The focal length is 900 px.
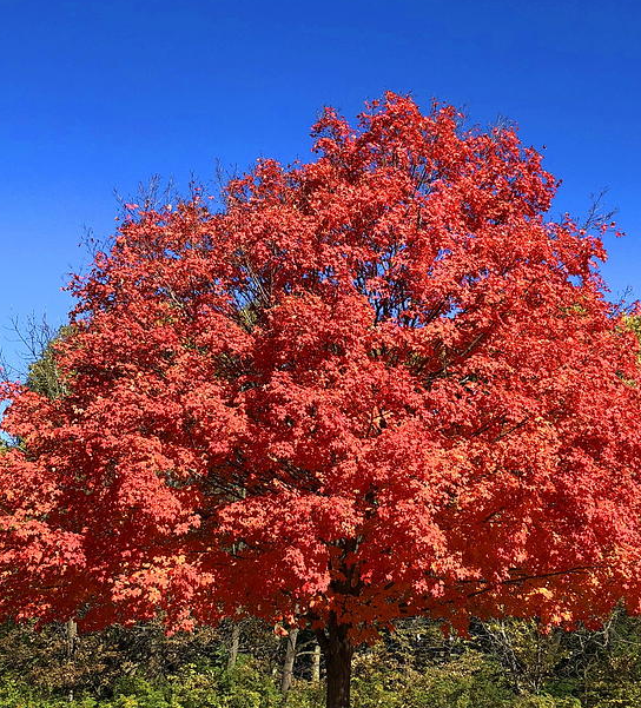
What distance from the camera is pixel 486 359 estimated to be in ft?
44.8

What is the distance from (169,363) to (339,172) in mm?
4688

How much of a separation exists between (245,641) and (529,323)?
77.1 ft

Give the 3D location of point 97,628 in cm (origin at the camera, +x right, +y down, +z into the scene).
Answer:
(-391, 481, 1598)

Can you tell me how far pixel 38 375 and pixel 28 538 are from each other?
66.0 feet

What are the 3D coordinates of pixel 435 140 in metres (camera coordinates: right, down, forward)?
(2.08, -3.86, 16.11)

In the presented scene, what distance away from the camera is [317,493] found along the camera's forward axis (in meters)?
13.4

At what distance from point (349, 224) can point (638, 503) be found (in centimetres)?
643

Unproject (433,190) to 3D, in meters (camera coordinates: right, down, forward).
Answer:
(2.01, -2.93, 15.93)

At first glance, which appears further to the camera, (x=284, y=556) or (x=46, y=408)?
(x=46, y=408)

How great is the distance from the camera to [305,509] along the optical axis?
12.2m

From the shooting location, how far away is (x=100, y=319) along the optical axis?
15.3m

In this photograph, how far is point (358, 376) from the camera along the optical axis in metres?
12.7

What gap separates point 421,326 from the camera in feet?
47.7

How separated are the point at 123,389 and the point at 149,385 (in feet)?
1.42

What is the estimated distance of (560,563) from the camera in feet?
45.6

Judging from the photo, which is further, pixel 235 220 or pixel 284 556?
pixel 235 220

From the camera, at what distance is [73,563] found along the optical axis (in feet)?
44.3

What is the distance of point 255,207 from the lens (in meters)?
16.0

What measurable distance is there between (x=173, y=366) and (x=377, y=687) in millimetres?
16704
